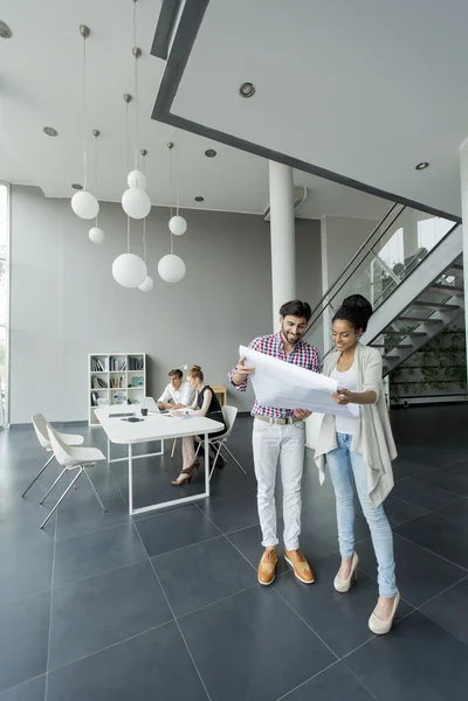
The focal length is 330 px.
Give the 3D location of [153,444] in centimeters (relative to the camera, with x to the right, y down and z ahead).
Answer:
(-134, 158, 559)

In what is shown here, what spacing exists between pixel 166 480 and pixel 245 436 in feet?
8.28

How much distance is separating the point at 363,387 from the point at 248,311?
708 centimetres

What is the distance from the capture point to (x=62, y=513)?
311cm

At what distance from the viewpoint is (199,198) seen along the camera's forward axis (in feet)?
25.3

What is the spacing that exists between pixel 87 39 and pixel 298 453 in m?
4.90

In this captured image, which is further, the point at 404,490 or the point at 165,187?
the point at 165,187

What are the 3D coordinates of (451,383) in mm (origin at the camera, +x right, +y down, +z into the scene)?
(6372, 979, 9781)

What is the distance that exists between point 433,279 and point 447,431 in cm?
324

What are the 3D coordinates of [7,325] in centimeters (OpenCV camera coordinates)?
(-487, -54, 717)

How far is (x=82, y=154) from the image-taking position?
589 centimetres

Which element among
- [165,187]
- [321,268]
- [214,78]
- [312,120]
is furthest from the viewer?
[321,268]

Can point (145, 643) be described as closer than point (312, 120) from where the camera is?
Yes

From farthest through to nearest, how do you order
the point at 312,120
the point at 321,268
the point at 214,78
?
the point at 321,268 → the point at 312,120 → the point at 214,78

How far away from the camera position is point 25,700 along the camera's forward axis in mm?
1402

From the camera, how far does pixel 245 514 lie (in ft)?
9.95

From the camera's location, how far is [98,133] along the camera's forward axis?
528 centimetres

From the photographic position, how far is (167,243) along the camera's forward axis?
8.12 meters

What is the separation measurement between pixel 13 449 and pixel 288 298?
510 centimetres

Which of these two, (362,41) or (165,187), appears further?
(165,187)

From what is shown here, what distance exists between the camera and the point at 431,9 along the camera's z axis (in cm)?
156

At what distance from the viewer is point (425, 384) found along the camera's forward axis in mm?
9609

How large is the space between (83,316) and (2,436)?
2.91 m
